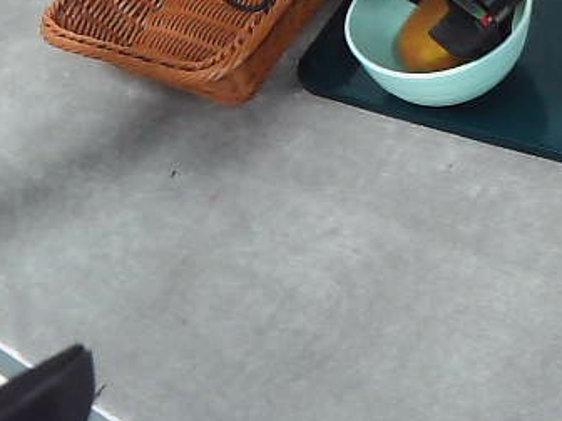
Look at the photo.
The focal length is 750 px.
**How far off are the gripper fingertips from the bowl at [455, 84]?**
13.6 inches.

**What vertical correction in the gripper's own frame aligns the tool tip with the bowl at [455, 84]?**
Down by 1.3 inches.

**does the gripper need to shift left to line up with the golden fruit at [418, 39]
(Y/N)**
N.

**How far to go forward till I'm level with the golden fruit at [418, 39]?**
14.9 inches.

